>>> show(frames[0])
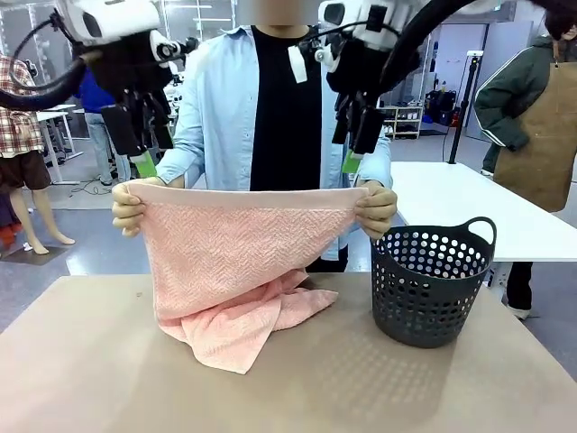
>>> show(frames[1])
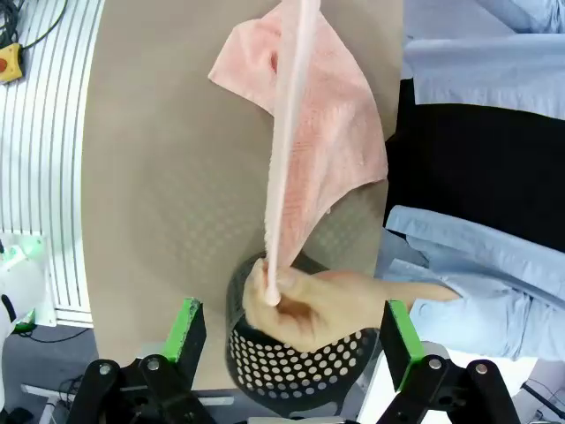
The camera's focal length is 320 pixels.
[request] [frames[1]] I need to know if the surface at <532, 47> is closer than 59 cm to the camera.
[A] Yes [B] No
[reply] A
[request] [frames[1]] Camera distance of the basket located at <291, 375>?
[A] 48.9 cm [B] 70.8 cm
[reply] A
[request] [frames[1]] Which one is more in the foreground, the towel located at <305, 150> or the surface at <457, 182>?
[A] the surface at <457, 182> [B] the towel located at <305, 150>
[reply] B
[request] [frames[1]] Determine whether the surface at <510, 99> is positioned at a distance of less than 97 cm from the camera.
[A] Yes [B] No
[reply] A
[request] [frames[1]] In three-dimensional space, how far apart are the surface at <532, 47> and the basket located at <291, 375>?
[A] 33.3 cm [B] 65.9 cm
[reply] B
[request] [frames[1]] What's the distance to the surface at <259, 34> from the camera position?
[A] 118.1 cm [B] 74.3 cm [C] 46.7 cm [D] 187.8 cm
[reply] C
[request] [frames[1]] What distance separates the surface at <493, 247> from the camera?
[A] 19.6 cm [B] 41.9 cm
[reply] B
